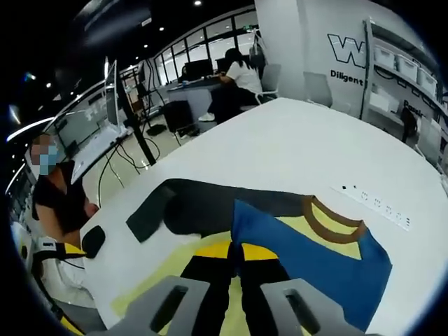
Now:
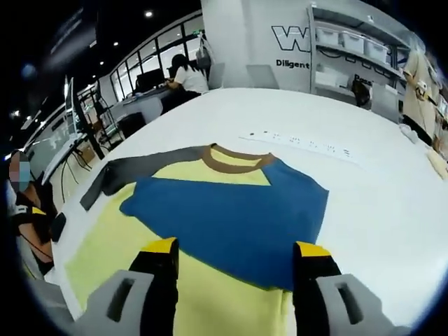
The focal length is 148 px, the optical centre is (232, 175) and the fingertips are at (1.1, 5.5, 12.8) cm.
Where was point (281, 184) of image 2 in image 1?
[368, 259]
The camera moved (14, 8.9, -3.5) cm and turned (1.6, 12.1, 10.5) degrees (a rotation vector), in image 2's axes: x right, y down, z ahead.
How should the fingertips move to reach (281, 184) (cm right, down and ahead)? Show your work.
Match in image 1: (368, 259)
Lens distortion: too large to triangulate
Depth ≈ 21.0 cm
Right of the camera ≈ 7.3 cm
Down from the camera ≈ 1.3 cm
Offset = (right, down, depth) − fingertips = (7.3, 1.3, 21.0) − (1.1, 5.5, 12.8) = (6.2, -4.2, 8.2) cm
Would closing now pinch that exact spot? no
